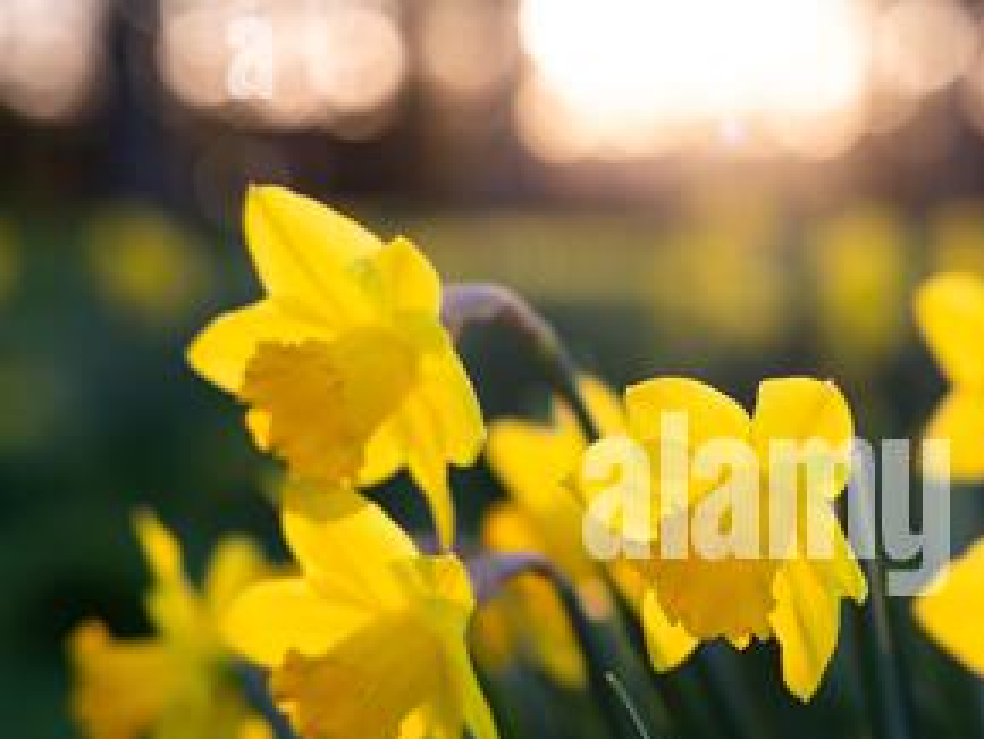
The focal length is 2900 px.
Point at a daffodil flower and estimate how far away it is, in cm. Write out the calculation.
Location: (345, 355)
Endpoints: (246, 199), (451, 543)
Span in the image = √((451 − 246)² + (543 − 199)²) = 400 px
Actual span ≈ 8.0 cm
Distance from the camera = focal length × actual span ÷ span in the image = 2900 × 8.0 ÷ 400 = 58.0 cm
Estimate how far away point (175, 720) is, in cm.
71.9
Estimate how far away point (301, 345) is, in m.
0.584
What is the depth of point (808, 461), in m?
0.523
